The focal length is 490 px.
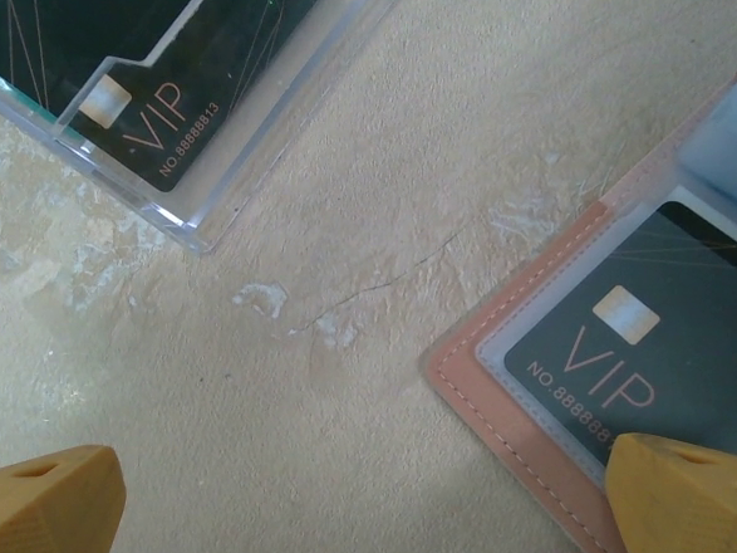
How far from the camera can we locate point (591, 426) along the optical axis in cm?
10.0

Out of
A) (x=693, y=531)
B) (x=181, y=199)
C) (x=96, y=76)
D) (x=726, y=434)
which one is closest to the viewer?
(x=693, y=531)

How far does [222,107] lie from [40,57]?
0.045 meters

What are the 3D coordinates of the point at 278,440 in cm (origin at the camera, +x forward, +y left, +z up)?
(12.0, 2.2, -4.0)

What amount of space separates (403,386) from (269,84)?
96 millimetres

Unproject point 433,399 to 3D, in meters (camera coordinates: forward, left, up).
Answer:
(0.115, -0.015, -0.029)

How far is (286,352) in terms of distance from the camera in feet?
0.412

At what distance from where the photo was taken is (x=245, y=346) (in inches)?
5.05

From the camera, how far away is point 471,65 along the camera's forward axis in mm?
138

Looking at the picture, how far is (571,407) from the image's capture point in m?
0.101

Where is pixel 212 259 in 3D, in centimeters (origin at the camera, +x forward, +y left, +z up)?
(13.8, 4.4, 0.5)

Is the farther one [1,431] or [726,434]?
[1,431]

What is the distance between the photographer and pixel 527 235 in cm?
12.1

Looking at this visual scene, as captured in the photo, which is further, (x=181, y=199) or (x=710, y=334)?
(x=181, y=199)

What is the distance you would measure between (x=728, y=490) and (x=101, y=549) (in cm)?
10.3

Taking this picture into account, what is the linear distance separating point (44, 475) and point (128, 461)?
54 millimetres

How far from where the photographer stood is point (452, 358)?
0.381 ft

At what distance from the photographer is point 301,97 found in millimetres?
144

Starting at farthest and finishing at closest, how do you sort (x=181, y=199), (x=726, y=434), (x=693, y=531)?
(x=181, y=199), (x=726, y=434), (x=693, y=531)

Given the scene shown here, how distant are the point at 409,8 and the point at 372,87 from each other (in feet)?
0.095

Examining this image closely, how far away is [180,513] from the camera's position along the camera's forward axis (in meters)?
0.119

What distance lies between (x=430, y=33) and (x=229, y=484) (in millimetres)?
136

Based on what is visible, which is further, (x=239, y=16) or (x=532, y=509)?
(x=239, y=16)
